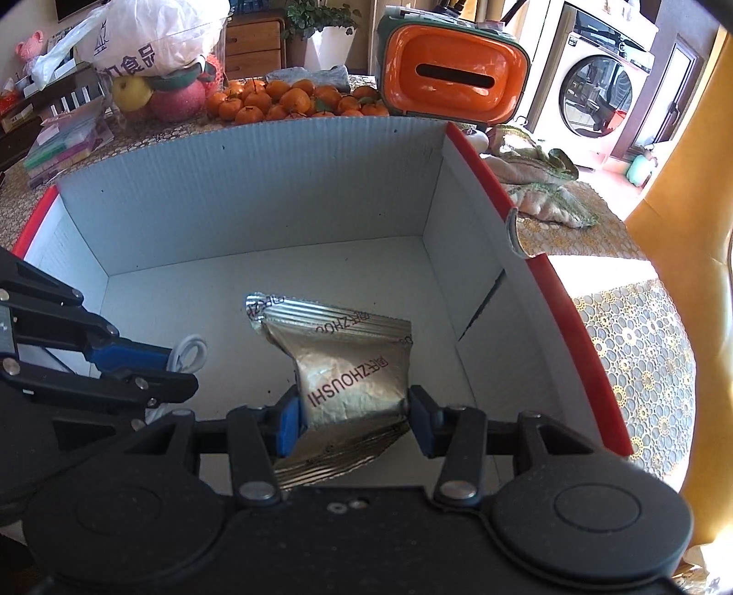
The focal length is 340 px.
What depth would a depth sensor at the camera report for pixel [538, 338]? 0.132 metres
What's the distance from my viewpoint to pixel [449, 381]? 0.209 metres
Estimate the distance between the camera and pixel [204, 259]. 0.248 metres
Estimate the camera's range to pixel [440, 537]. 0.046 metres
Taking depth into account, what's the distance between pixel [204, 259] and pixel [440, 537]? 0.256 metres
What is the distance between the camera and pixel [627, 259]? 0.295 metres
Straight-line distance, pixel [299, 458] to pixel [444, 301]? 0.158 metres
pixel [444, 301] or pixel [299, 458] nearer to camera Pixel [299, 458]
